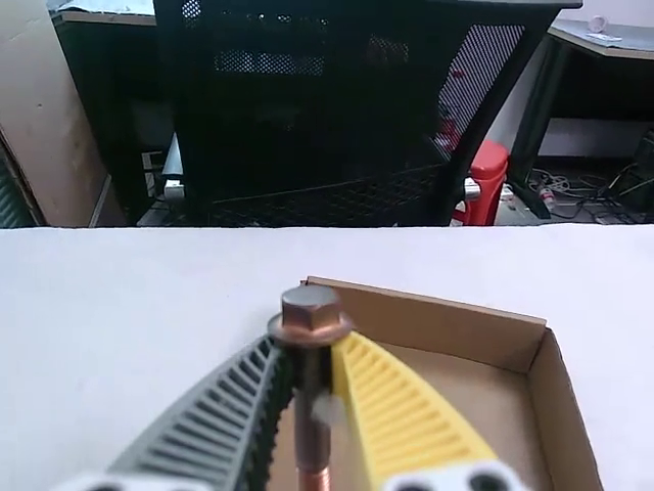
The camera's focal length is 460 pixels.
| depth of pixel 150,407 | 24.7 cm. |
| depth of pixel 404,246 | 45.1 cm. |
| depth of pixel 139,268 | 32.8 cm. |
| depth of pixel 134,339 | 27.8 cm. |
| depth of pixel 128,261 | 33.1 cm. |
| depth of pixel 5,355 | 24.8 cm. |
